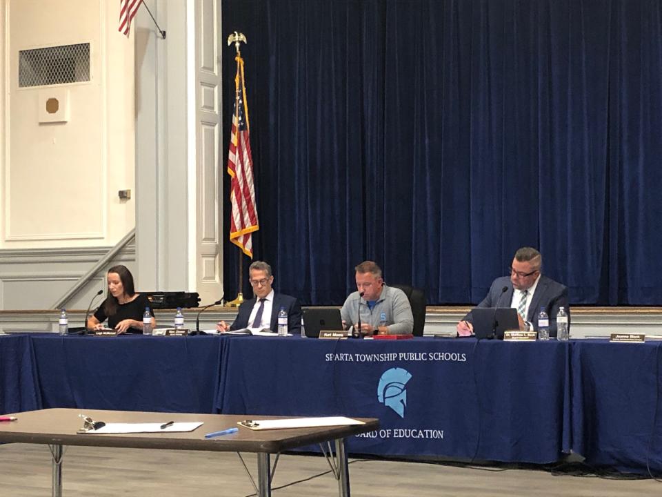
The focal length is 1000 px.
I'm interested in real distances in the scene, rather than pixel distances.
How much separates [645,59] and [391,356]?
184 inches

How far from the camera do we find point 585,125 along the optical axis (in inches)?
359

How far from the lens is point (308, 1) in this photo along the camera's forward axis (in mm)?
10297

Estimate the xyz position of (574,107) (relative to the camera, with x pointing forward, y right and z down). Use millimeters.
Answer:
(9180, 2230, -1290)

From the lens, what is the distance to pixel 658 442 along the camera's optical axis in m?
5.03

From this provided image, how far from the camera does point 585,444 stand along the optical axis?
206 inches

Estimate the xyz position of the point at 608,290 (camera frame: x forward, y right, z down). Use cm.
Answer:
(905, 250, 38)

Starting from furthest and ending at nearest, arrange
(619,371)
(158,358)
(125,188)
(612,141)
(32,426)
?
(125,188)
(612,141)
(158,358)
(619,371)
(32,426)

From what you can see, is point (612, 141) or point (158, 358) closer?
point (158, 358)

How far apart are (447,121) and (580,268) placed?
1913 mm

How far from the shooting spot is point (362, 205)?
399 inches

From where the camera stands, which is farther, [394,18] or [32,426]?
[394,18]

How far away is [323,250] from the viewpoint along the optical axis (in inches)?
402

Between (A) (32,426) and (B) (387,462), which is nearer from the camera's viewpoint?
(A) (32,426)

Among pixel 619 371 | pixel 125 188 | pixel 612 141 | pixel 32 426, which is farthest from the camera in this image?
pixel 125 188

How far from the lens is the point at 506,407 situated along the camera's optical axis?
5.36 meters

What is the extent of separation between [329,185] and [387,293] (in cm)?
389

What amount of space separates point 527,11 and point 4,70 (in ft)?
19.1

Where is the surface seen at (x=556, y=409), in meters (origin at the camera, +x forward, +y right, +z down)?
(5.24, 1.18, 0.84)

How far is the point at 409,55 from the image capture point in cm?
989

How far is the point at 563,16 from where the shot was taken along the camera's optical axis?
30.3 feet

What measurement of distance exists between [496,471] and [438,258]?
4477 mm

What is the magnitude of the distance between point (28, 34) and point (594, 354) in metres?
8.17
